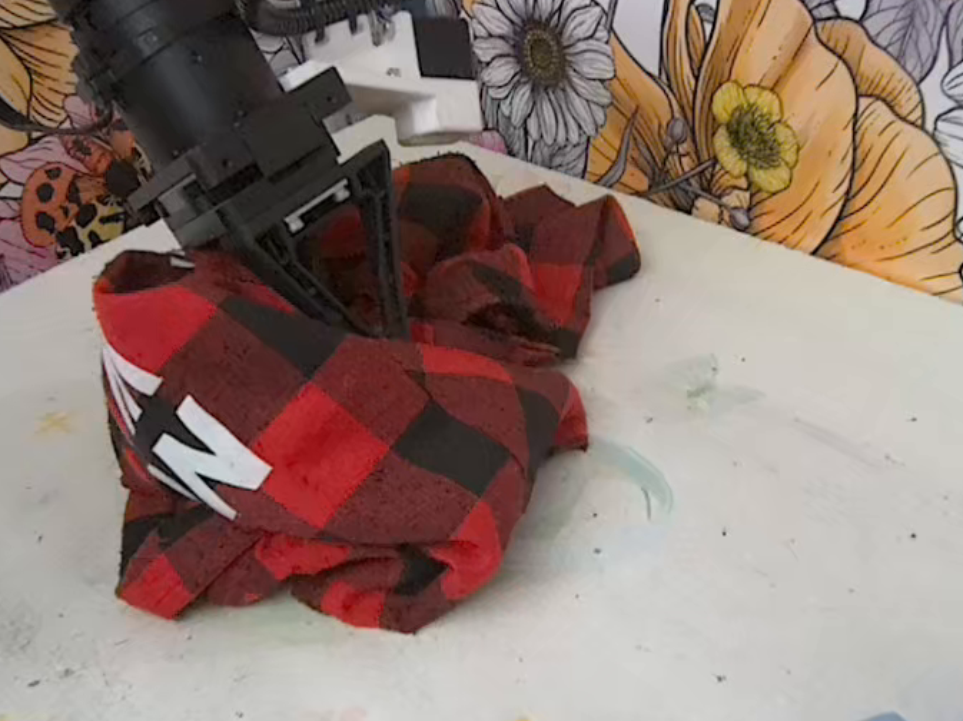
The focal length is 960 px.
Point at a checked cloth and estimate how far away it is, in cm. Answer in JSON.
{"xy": [329, 462], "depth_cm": 34.1}
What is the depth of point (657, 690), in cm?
33.2
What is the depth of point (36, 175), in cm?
64.1
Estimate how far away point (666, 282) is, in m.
0.529
